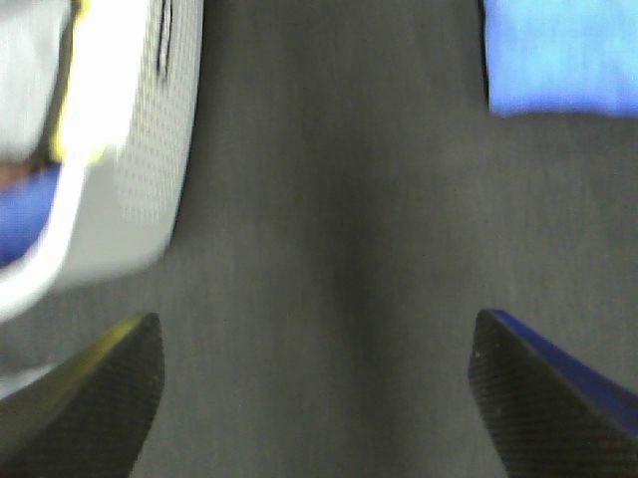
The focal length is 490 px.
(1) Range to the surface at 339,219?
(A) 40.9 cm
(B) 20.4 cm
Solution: A
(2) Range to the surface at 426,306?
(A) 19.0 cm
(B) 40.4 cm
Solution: B
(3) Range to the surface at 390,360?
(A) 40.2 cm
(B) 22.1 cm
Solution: A
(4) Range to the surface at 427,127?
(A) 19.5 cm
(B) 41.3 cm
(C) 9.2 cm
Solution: B
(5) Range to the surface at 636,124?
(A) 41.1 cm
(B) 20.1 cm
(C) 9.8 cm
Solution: A
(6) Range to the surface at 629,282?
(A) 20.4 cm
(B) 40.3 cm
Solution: B
